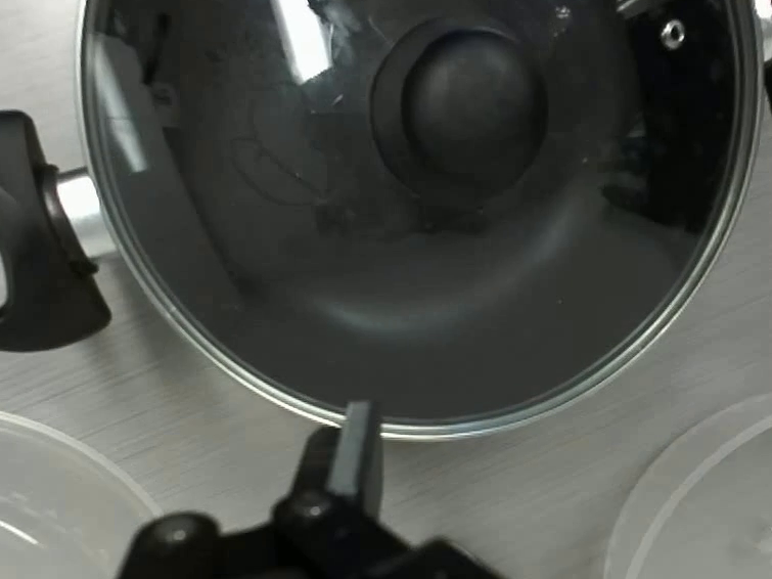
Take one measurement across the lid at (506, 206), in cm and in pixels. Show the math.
Physical span ≈ 23.9 cm
Opposite edges: (104, 206), (735, 206)
Span in the image = 735 - 104 = 631 px
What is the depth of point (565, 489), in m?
0.44
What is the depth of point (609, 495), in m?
0.44
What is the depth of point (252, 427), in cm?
39.3
